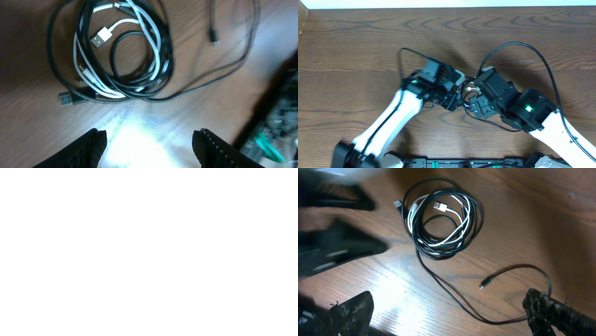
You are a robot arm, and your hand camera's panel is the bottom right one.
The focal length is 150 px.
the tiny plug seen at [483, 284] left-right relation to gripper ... Right.
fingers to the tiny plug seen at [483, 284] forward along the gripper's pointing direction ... 191 mm.
